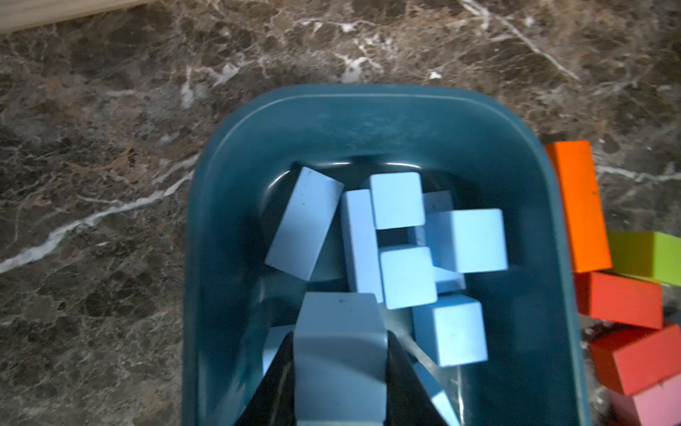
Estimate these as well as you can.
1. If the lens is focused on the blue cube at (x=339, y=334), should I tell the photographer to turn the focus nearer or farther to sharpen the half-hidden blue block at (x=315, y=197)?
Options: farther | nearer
farther
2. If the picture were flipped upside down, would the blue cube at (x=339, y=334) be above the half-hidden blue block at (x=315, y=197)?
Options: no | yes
yes
